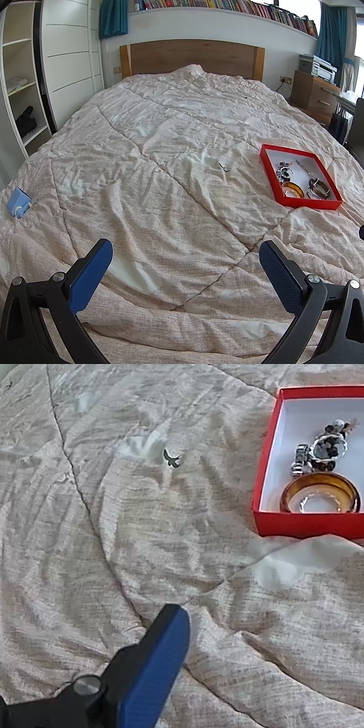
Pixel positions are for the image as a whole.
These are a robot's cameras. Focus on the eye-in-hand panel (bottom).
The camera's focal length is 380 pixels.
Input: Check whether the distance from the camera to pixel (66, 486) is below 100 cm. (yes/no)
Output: yes
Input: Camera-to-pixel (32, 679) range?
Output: I'd say 31.0 cm.
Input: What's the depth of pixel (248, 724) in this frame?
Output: Its depth is about 22.0 cm.
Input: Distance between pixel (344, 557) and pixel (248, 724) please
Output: Estimated: 14.4 cm.
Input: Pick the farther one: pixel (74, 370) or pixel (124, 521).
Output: Pixel (74, 370), by depth.
